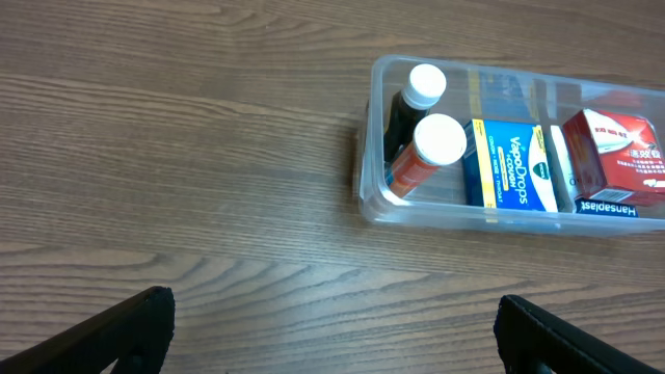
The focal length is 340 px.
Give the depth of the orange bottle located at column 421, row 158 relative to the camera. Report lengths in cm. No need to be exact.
Around 22 cm.
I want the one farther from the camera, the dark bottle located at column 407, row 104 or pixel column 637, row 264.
Pixel column 637, row 264 is deeper.
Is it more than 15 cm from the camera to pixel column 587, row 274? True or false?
true
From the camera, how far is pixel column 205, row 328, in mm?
282 mm from the camera.
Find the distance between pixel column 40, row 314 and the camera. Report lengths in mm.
266 mm.
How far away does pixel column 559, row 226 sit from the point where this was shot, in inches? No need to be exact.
Estimated at 13 in.
